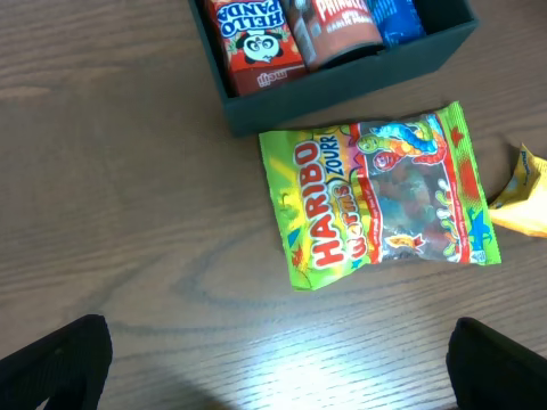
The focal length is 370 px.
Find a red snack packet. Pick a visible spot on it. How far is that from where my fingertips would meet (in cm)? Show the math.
Where the fingertips would meet: pixel (273, 336), depth ~ 9.5 cm
Red snack packet: pixel (264, 60), depth ~ 29.6 cm
Ahead = object depth - fingertip depth = 29.6 - 9.5 = 20.1 cm
Right of the fingertips ~ -0.9 cm
Down from the fingertips ~ -14.9 cm
Total distance = sqrt(ahead**2 + right**2 + down**2) = sqrt(20.1**2 + (-0.9)**2 + (-14.9)**2) = 25.0 cm
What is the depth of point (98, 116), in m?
0.35
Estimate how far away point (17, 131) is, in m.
0.34
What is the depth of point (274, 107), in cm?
29.4
